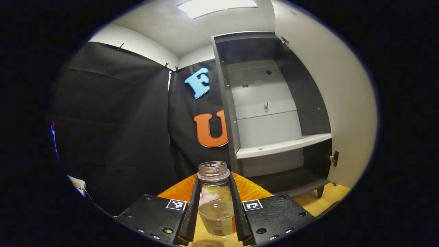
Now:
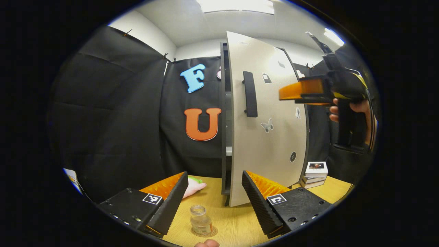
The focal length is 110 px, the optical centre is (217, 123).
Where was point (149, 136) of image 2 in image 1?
[159, 147]
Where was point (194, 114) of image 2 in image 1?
[204, 119]
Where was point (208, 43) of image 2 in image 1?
[208, 48]
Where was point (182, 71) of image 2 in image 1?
[186, 78]
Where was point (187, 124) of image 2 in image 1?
[198, 130]
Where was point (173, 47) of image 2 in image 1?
[174, 57]
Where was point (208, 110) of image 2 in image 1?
[218, 113]
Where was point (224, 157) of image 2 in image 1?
[235, 161]
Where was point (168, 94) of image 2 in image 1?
[175, 103]
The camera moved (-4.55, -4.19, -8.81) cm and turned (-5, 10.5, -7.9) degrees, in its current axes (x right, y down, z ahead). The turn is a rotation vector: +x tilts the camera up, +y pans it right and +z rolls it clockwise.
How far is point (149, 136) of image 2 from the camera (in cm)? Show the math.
In image 1: (159, 147)
Lens distortion: too large to triangulate
Depth by eye ~ 74.3 cm
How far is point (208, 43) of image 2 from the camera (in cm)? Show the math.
In image 1: (208, 48)
Lens distortion: too large to triangulate
Depth by eye ~ 138.7 cm
